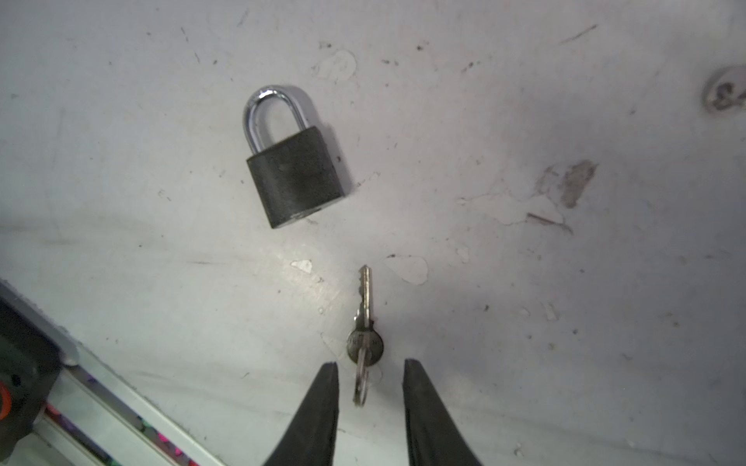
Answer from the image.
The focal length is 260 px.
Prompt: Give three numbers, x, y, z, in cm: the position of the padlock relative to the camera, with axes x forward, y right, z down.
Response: (10.1, -3.0, -2.0)

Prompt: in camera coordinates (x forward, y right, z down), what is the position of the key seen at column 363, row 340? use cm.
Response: (11.3, -0.2, 4.7)

